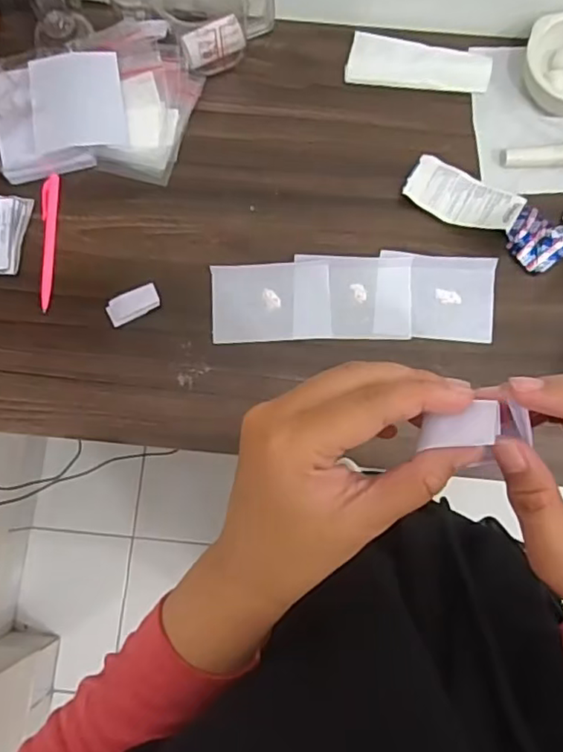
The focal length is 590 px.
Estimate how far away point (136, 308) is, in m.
0.54
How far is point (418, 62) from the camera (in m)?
0.59
